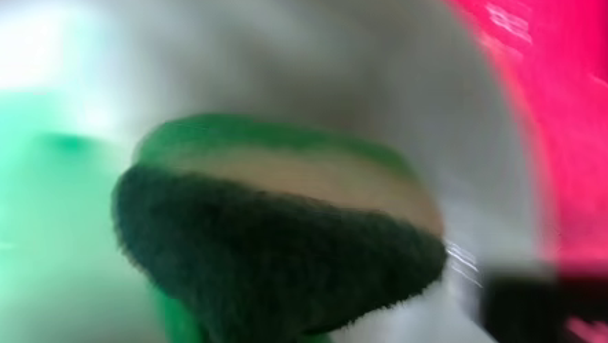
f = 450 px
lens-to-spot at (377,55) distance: 4.3 in
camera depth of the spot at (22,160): 2.8 in
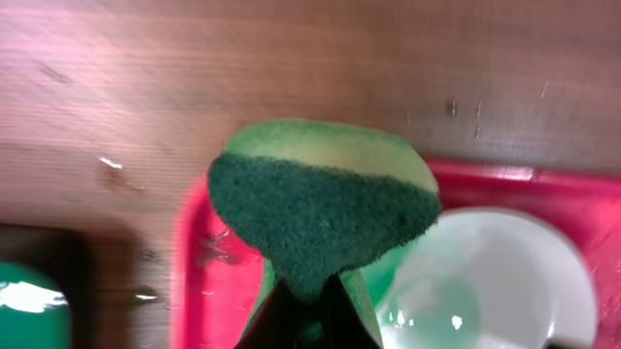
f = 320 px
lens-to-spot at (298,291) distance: 3.0 in
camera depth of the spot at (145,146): 6.1 in
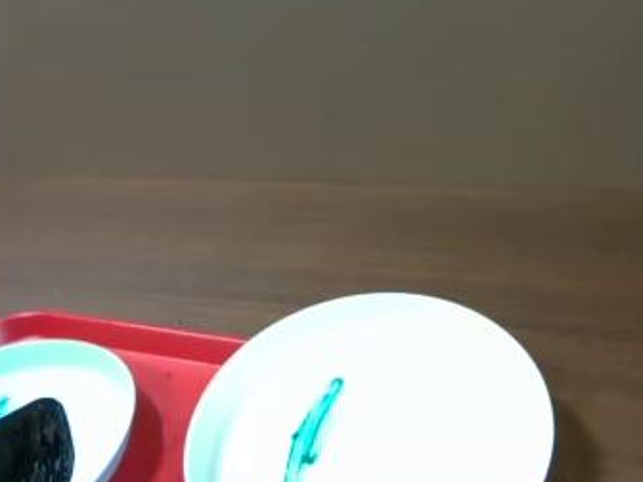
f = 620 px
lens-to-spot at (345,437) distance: 13.2 in
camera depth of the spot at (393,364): 14.6 in
